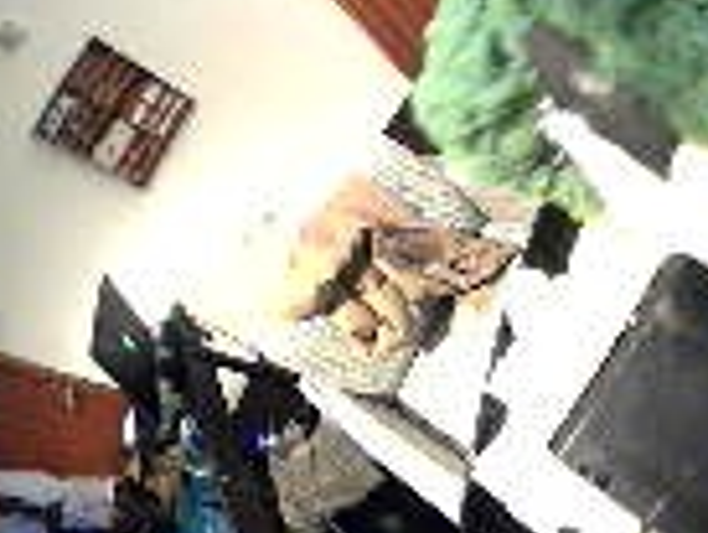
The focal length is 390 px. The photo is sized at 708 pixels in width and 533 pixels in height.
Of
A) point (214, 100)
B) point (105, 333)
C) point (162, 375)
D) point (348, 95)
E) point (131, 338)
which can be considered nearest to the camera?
point (105, 333)

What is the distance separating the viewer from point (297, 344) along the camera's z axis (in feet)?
3.11

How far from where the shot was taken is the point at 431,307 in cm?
101.2

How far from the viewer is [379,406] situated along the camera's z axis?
993mm

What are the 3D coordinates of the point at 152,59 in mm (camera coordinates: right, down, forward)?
(-1077, -1096, 1887)

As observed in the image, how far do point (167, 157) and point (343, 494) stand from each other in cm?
187.0

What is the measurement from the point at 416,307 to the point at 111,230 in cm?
177.9

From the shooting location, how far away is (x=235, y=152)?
88.88 inches

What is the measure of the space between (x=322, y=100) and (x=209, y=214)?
982 mm

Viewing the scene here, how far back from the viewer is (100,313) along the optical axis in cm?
84.4

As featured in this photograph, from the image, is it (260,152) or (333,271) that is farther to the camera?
(260,152)

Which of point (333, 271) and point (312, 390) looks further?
point (312, 390)

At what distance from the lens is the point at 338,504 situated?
3.608 ft

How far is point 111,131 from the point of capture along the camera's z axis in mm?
1809

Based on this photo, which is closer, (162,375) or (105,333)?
(105,333)

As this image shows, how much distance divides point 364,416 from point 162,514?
23.12 inches

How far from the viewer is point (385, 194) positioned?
970 millimetres

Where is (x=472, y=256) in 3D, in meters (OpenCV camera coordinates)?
(0.279, -0.030, 0.906)

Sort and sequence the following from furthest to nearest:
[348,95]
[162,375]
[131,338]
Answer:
[348,95] > [162,375] > [131,338]

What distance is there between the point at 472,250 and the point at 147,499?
41.92 inches

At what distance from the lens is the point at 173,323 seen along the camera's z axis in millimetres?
1278

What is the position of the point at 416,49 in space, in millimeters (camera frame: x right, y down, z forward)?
(383, -1596, 2702)

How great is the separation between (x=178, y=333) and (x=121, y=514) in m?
0.57
